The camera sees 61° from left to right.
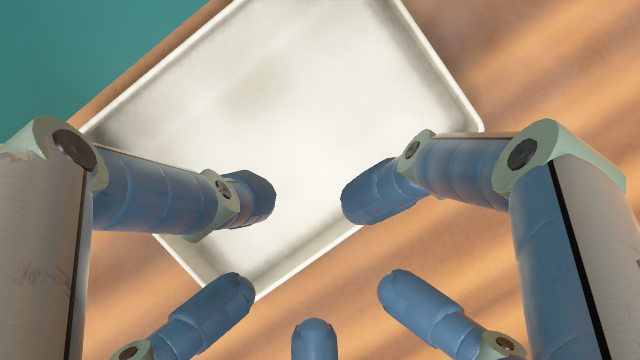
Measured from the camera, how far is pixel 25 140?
7.4 cm

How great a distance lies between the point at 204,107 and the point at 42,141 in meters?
0.203

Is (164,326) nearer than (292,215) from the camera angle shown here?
Yes

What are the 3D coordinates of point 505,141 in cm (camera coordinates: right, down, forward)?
(3.1, -0.6, 9.2)

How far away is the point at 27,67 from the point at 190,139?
0.106 metres

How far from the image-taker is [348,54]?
0.268 meters

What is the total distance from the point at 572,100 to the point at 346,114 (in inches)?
4.59

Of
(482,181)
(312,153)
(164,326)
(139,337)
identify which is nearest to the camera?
(482,181)

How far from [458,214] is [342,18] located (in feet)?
0.400

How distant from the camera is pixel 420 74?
0.272 metres

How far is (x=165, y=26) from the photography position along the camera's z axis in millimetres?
211

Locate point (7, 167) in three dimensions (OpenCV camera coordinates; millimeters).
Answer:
(-40, -2, 70)

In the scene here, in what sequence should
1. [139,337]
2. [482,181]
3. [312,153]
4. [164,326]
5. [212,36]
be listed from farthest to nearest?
[139,337] > [312,153] > [212,36] > [164,326] > [482,181]

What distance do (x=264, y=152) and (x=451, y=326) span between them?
0.155 m

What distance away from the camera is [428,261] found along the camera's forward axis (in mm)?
308

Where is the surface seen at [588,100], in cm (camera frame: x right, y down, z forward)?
(13.8, -4.1, 28.1)

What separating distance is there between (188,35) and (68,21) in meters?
0.098

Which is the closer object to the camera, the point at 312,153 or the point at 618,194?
the point at 618,194

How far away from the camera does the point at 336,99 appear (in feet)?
0.902

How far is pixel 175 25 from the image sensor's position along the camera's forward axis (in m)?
0.216

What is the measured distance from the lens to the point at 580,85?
279mm

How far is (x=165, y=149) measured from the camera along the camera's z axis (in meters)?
0.281

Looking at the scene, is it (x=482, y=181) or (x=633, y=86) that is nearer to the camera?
(x=482, y=181)
